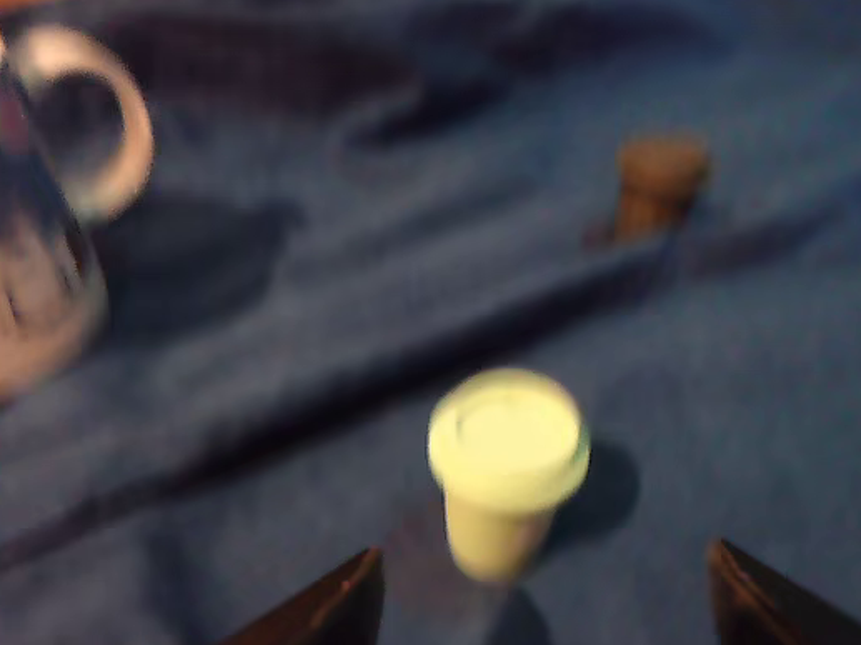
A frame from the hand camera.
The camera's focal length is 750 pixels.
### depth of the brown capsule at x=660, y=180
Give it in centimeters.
about 26.7 cm

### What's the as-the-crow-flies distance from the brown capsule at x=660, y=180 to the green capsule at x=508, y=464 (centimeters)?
about 15.0 cm

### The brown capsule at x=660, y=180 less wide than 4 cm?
yes

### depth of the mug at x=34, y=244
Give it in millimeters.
about 202 mm

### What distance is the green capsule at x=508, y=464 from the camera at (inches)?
about 6.3 in

